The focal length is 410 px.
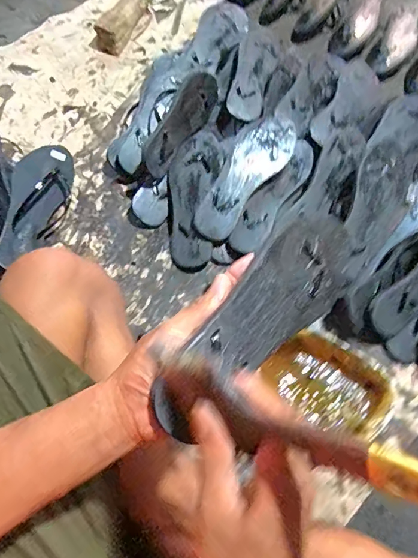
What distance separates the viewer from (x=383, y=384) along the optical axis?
552mm

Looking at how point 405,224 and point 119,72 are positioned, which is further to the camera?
point 119,72

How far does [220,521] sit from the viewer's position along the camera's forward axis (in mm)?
239

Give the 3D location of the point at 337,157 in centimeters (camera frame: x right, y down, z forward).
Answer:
(21.7, -20.5, 70.0)

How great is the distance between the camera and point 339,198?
2.241 feet

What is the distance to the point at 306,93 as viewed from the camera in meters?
0.78

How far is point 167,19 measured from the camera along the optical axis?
3.031 feet

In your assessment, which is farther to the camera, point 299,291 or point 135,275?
point 135,275

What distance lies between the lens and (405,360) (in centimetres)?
63.3

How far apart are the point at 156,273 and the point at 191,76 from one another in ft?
1.15

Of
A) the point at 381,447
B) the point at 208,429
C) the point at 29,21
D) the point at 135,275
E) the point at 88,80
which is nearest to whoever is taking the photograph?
the point at 208,429

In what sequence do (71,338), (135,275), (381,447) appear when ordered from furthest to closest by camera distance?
(135,275) > (381,447) > (71,338)

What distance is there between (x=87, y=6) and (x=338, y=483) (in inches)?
42.86

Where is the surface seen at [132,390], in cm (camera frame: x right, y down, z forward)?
(-5.6, 8.0, 29.9)

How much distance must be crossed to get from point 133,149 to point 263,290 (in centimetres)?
49.9

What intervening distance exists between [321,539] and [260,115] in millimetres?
655

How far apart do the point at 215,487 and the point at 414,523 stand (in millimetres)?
474

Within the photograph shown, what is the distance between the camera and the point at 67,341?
431 mm

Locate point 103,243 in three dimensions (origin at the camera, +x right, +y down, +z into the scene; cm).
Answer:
(-18.2, -6.1, 71.3)

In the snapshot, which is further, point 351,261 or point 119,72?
point 119,72

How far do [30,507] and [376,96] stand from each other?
810mm

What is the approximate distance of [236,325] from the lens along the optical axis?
1.067 ft

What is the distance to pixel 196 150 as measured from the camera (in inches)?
28.18
